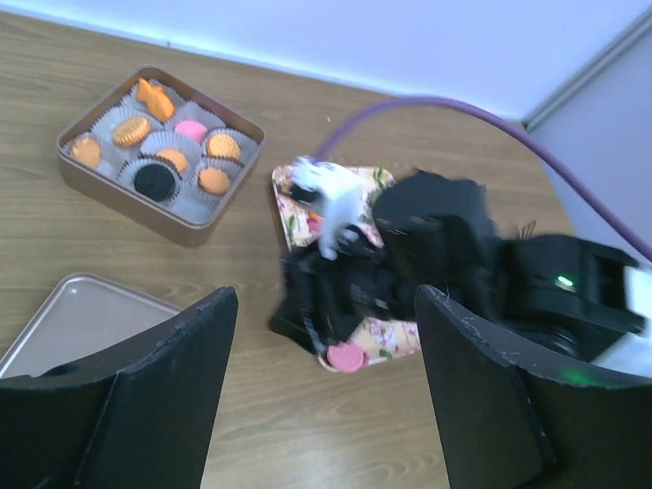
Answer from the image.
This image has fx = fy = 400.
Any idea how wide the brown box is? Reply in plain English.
For the brown box, the width is 201 mm.
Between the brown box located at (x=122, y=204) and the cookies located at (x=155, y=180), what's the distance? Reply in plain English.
A straight line from the brown box to the cookies would be 47 mm long.
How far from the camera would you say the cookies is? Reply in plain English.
In this image, the depth of the cookies is roughly 474 mm.
